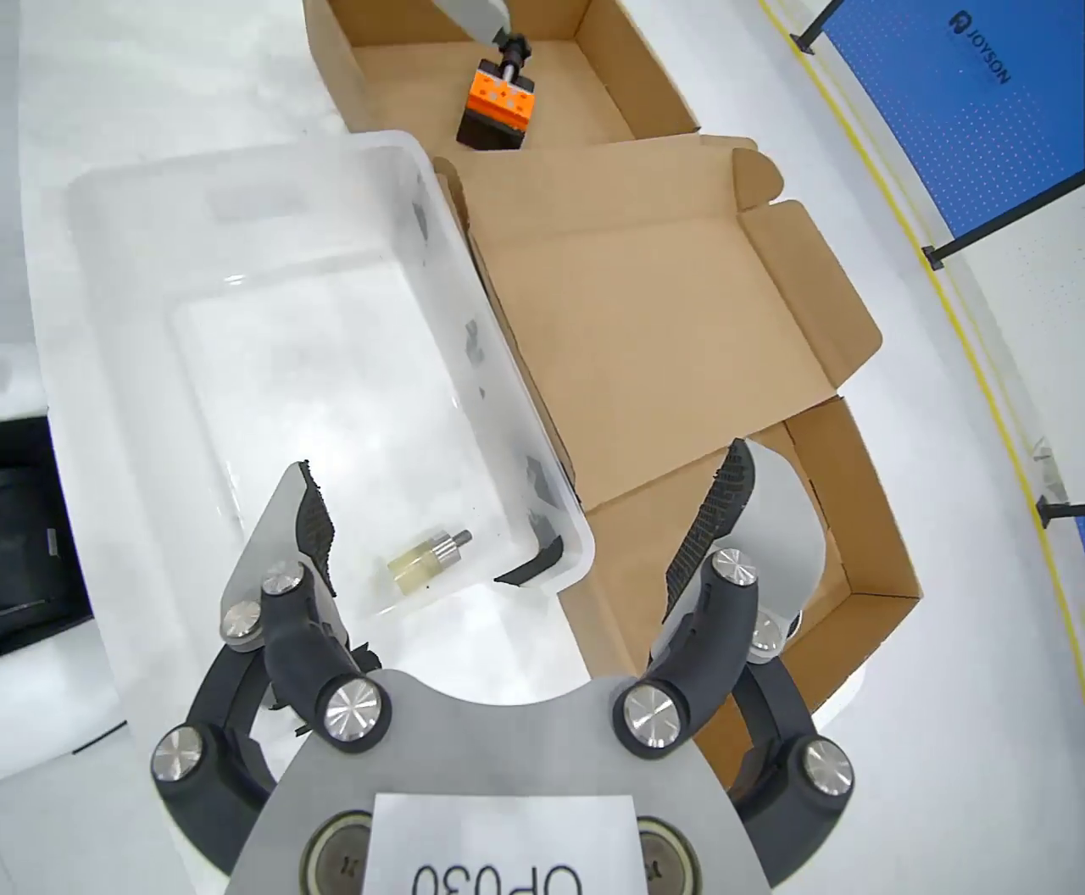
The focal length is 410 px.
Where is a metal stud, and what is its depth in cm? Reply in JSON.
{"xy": [419, 565], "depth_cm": 27.6}
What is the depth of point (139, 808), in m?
0.672
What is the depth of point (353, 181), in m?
0.260
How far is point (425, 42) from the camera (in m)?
0.391
